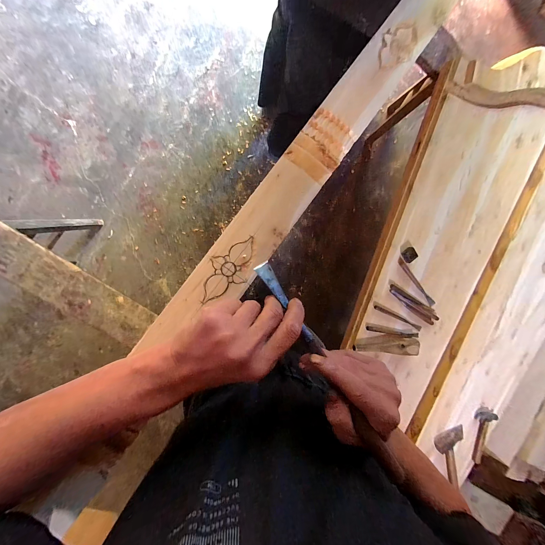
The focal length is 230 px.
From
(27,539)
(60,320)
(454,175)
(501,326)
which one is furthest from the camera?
(60,320)

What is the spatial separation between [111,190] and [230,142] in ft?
2.30

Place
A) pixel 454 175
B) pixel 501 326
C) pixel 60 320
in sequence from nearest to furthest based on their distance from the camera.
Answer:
1. pixel 454 175
2. pixel 501 326
3. pixel 60 320

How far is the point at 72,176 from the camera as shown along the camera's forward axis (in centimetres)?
121.8

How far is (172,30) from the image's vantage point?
126.1cm

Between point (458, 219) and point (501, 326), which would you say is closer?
point (458, 219)

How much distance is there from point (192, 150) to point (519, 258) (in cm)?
175.4

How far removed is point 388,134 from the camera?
1.55 meters

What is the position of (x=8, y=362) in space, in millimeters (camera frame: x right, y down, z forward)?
(-1568, 536, 1378)

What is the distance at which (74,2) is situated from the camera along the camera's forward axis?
1203mm

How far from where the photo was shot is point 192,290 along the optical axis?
0.899 ft

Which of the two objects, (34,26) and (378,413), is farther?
(34,26)

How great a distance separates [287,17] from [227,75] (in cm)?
87.6

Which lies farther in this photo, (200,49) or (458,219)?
(200,49)

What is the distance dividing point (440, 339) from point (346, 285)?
22.78 inches

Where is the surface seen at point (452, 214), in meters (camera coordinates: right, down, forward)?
(0.763, -0.247, 0.984)

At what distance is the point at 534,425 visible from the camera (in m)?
1.45

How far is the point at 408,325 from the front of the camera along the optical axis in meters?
1.01

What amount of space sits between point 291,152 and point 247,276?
0.18 m

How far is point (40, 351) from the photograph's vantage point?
128.9 cm

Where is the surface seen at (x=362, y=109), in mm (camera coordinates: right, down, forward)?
(132, -237, 338)

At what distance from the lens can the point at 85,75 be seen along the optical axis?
1.20 metres

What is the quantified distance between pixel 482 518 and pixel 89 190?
306.9 cm
